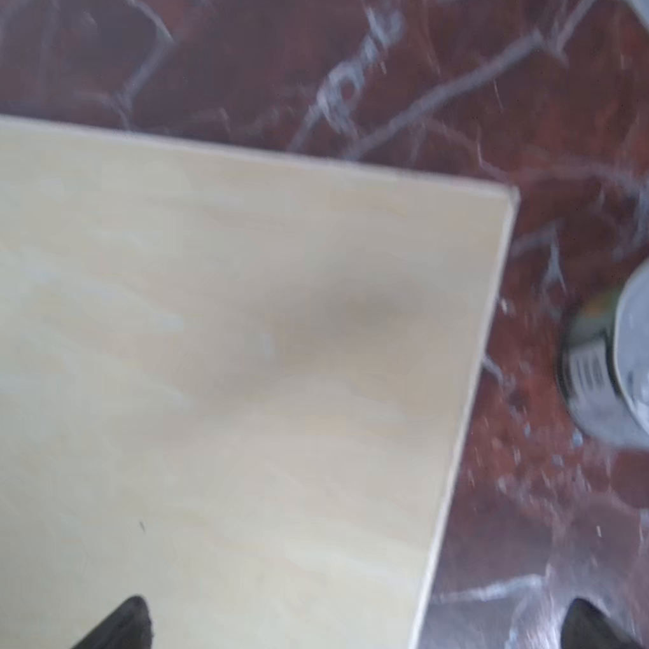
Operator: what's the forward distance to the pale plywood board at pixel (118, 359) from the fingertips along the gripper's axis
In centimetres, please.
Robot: 12.0 cm forward.
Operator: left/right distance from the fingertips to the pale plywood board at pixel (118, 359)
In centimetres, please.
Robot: Best guess: 11.2 cm left.
